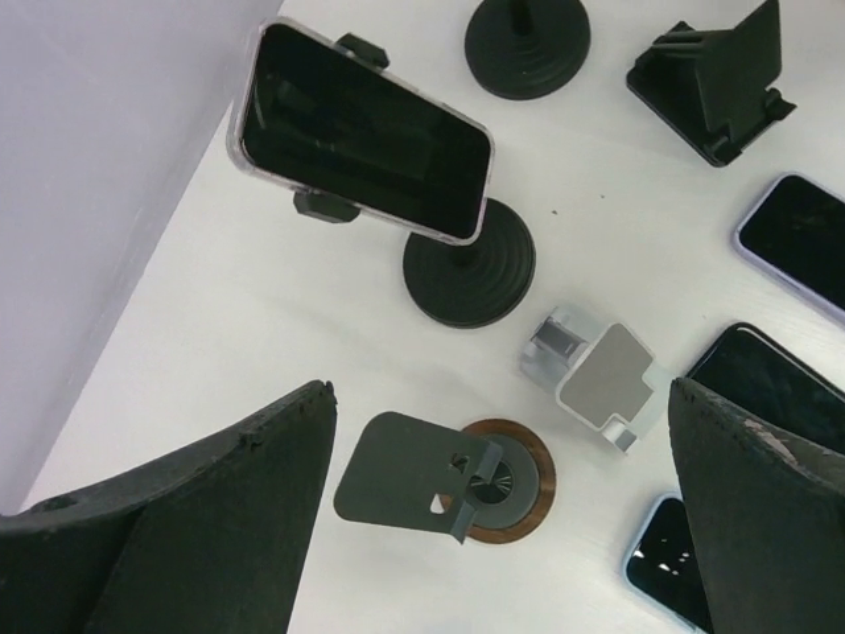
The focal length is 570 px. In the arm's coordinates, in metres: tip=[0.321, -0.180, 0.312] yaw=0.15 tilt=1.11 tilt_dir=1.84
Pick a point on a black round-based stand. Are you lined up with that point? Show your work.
Black round-based stand: at (527, 33)
Where the gripper would land, going straight down: (587, 420)
Error right in the picture: about -0.041 m
Error up in the picture: about 0.332 m
Picture right, in the arm's axes = (cos(yaw), sin(yaw)) = (cos(0.15), sin(0.15)) = (0.989, 0.149)
Picture up, in the arm's axes = (-sin(yaw), cos(yaw)) = (-0.149, 0.989)
Move = error right * picture right + error up * picture up = -0.041 * (0.989, 0.149) + 0.332 * (-0.149, 0.989) = (-0.090, 0.322) m
Target = tip + move = (0.321, -0.180) + (-0.090, 0.322) = (0.231, 0.142) m
Distance to move = sqrt((-0.090)^2 + 0.322^2) = 0.334 m
Lined up (within 0.02 m)? 0.334 >= 0.02, so no
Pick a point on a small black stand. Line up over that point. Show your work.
Small black stand: at (701, 75)
Where the gripper would land, going straight down: (587, 420)
Error right in the picture: about 0.087 m
Error up in the picture: about 0.220 m
Picture right, in the arm's axes = (cos(yaw), sin(yaw)) = (cos(0.15), sin(0.15)) = (0.989, 0.149)
Picture up, in the arm's axes = (-sin(yaw), cos(yaw)) = (-0.149, 0.989)
Move = error right * picture right + error up * picture up = 0.087 * (0.989, 0.149) + 0.220 * (-0.149, 0.989) = (0.053, 0.231) m
Target = tip + move = (0.321, -0.180) + (0.053, 0.231) = (0.374, 0.051) m
Distance to move = sqrt(0.053^2 + 0.231^2) = 0.237 m
Lined up before the move (within 0.02 m)? 0.237 >= 0.02, so no
